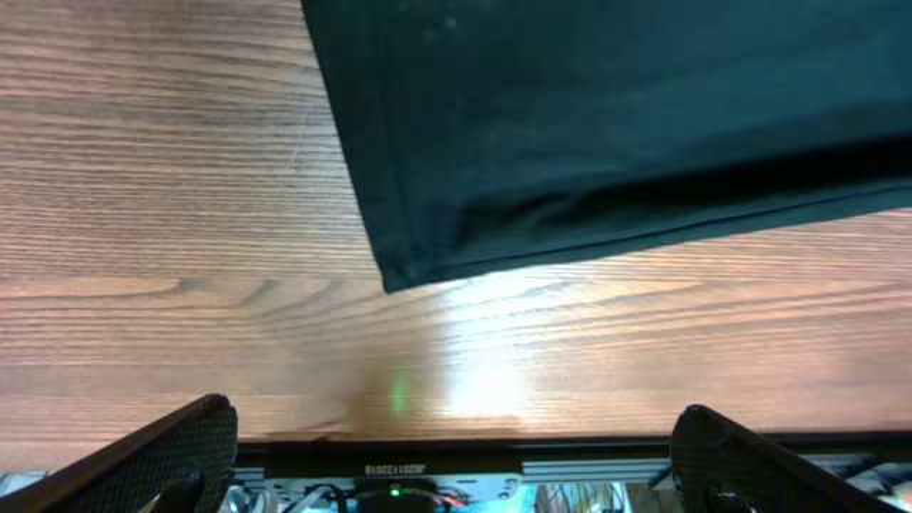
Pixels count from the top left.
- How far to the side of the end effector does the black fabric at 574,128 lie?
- Right 4.1 cm.
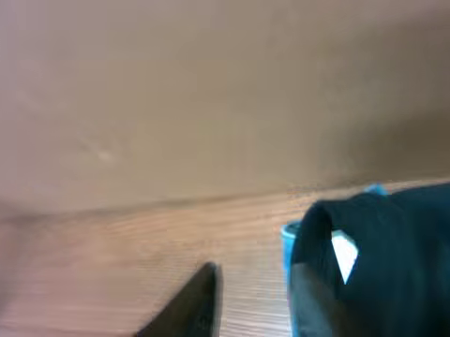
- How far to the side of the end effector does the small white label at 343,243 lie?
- Right 3.8 cm.
